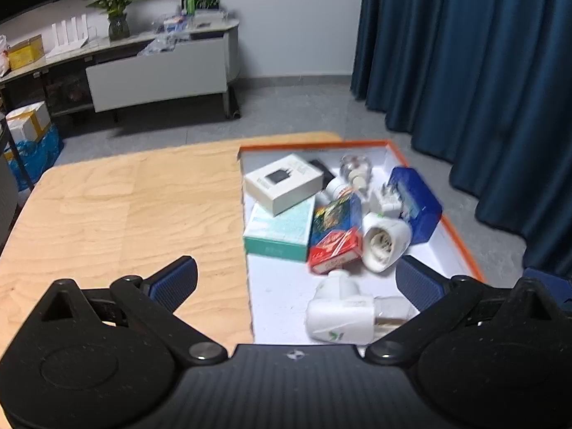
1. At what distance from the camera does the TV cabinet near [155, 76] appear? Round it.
108 cm
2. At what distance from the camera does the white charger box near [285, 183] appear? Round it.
32 cm
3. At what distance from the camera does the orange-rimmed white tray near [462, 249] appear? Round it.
28 cm
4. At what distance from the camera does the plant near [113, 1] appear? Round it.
100 cm
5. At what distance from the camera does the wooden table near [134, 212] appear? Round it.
37 cm
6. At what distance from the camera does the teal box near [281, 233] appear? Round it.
31 cm
